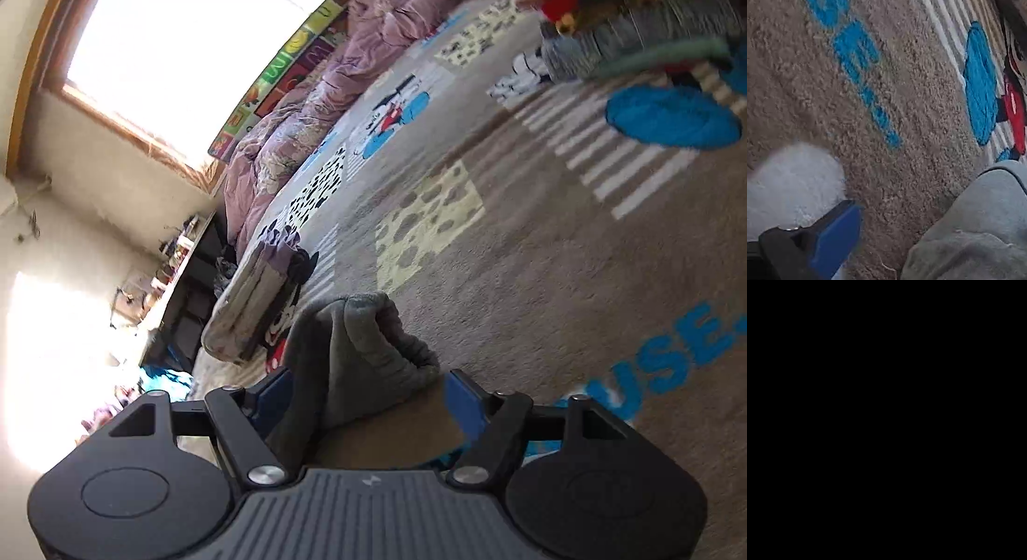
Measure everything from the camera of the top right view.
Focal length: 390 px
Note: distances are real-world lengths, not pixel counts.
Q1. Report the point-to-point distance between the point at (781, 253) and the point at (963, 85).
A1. around 218 mm

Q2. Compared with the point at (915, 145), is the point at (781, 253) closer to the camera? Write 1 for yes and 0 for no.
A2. 1

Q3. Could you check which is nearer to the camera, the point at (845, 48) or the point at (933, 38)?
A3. the point at (845, 48)

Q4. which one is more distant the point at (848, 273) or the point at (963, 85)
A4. the point at (963, 85)

